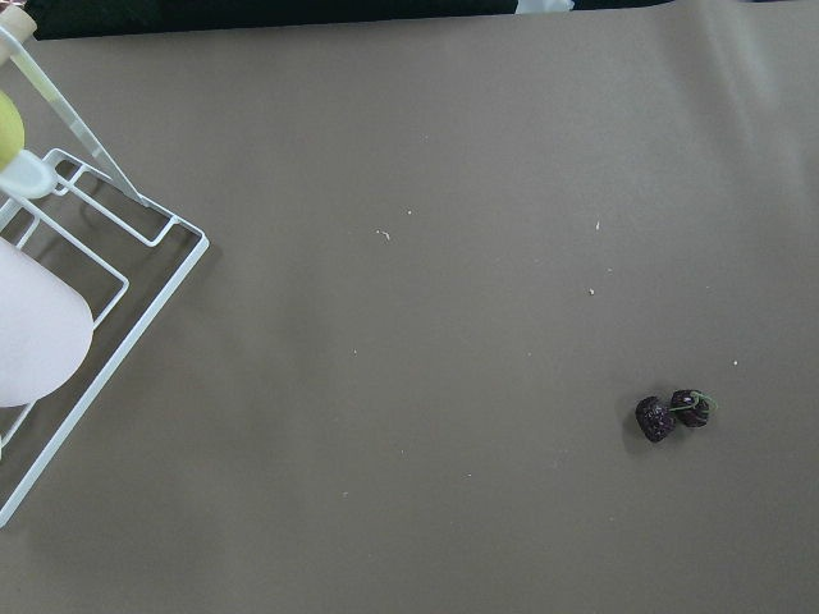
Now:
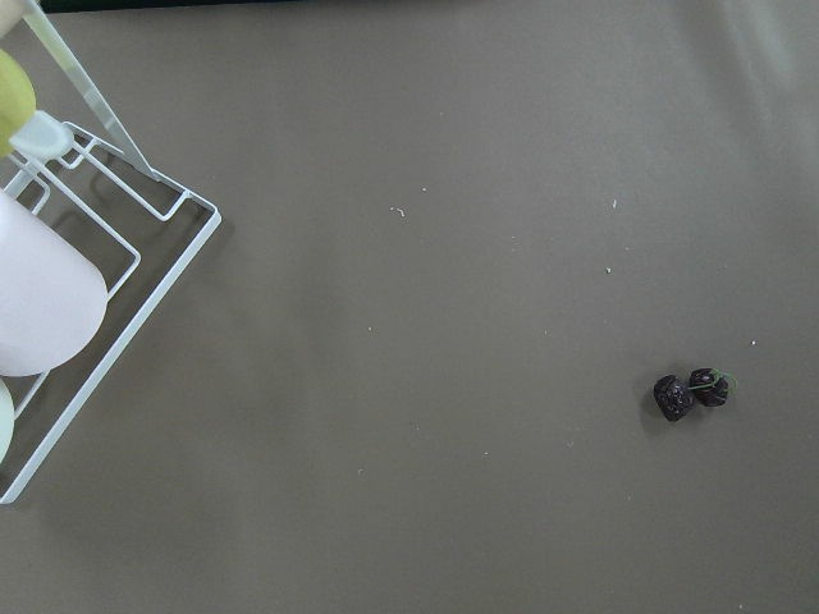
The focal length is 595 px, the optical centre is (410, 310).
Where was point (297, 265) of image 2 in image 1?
[283, 289]
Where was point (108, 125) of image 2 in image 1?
[95, 154]
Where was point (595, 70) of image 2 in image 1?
[579, 93]
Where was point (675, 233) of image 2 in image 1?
[657, 254]
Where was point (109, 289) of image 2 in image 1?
[95, 317]
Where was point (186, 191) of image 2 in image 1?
[173, 216]
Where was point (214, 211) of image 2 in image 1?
[201, 236]
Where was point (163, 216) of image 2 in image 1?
[150, 242]
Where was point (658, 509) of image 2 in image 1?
[640, 530]
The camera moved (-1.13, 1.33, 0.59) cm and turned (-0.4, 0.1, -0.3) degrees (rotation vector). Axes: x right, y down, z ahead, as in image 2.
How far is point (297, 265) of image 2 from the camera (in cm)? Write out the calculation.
In image 1: (283, 289)
Lens distortion: small
Without the rotation = (283, 289) rotated by (0.4, -0.1, 0.3) degrees = (282, 284)
Disparity in y = 284 - 265 = 19 px
Pixels from centre = 284 - 310 = -26 px
Depth = (focal length * move down - pixels from centre * move ahead) / disparity = (595 * 1.33 - (-26) * 0.59) / 19 = (791.35 - (-15.34)) / 19 = 806.69 / 19 = 42.5 cm
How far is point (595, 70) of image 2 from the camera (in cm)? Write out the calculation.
In image 1: (579, 93)
Lens distortion: small
Without the rotation = (579, 93) rotated by (0.4, -0.1, 0.3) degrees = (579, 89)
Disparity in y = 89 - 70 = 19 px
Pixels from centre = 89 - 310 = -221 px
Depth = (focal length * move down - pixels from centre * move ahead) / disparity = (595 * 1.33 - (-221) * 0.59) / 19 = (791.35 - (-130.39)) / 19 = 921.74 / 19 = 48.5 cm
